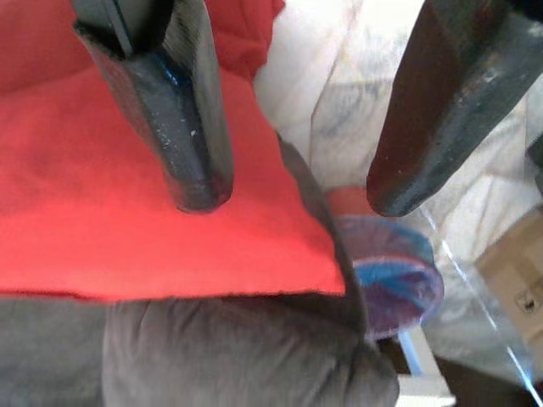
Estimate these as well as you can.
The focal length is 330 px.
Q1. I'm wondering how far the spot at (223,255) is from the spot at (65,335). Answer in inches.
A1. Somewhere around 10.6 in.

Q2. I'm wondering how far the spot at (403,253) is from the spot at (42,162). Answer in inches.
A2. Somewhere around 21.1 in.

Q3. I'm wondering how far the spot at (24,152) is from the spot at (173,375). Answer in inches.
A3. Somewhere around 7.1 in.

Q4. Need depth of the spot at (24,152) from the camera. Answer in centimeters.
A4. Close to 18.9 cm.

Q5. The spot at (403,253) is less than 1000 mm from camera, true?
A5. yes

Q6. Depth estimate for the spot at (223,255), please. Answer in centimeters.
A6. Close to 22.5 cm.

